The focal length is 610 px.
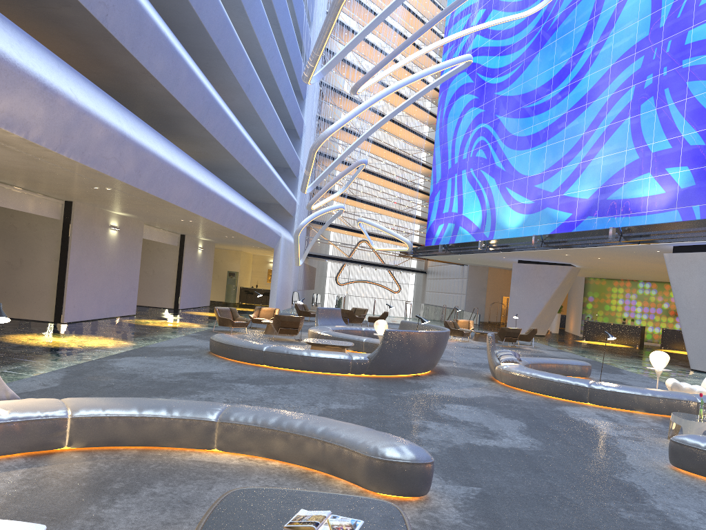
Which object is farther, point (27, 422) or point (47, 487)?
point (27, 422)

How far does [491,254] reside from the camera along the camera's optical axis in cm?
3354

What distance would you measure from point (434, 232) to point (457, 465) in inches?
1404

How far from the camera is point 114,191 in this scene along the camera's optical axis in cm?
1411

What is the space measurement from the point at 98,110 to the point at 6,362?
14.7 feet

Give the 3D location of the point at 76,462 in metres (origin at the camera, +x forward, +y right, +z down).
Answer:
(5.38, -2.44, 1.55)

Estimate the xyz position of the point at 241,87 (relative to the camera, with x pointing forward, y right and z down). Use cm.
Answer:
(2208, -402, -717)

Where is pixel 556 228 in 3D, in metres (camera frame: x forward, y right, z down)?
(28.03, 9.31, -2.62)

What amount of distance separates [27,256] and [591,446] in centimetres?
1560

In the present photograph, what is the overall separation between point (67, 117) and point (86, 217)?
9132mm

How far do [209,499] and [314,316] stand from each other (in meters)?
23.4

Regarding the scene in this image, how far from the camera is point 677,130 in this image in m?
21.6

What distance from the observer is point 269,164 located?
95.0 feet

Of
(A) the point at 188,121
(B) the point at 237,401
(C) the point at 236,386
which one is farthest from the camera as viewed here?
(A) the point at 188,121

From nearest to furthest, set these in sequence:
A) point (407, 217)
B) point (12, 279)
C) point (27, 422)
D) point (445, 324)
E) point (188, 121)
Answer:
1. point (27, 422)
2. point (12, 279)
3. point (188, 121)
4. point (445, 324)
5. point (407, 217)

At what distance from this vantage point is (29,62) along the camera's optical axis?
827cm

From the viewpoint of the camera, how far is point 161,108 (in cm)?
1900

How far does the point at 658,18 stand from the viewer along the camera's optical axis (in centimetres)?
2298

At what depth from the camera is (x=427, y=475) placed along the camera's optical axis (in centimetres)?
517

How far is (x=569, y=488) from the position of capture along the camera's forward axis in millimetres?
5936

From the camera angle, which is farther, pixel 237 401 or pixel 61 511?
pixel 237 401

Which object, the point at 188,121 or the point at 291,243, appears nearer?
the point at 188,121

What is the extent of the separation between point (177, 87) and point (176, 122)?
6.02 meters
